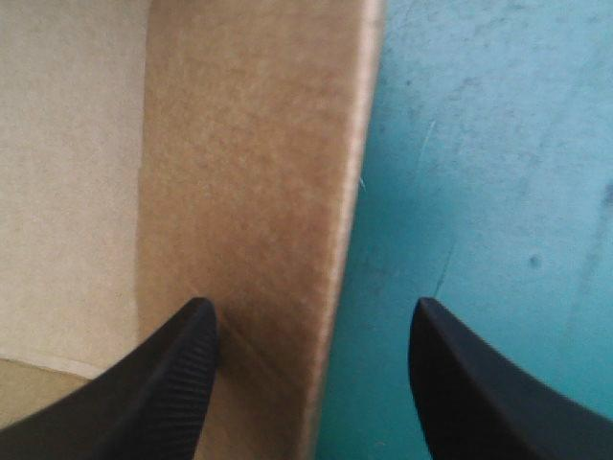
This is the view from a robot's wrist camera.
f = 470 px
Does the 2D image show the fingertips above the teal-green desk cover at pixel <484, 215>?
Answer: no
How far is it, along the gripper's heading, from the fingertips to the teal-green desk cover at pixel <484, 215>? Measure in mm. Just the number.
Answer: 74
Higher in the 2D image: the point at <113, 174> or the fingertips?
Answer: the point at <113, 174>
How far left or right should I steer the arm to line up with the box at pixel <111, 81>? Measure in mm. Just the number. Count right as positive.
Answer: -85
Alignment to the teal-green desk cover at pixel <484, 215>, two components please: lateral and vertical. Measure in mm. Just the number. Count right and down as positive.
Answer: +70, -3
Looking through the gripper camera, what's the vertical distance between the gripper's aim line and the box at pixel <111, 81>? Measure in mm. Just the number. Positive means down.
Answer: -52
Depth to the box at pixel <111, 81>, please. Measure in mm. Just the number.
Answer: 204
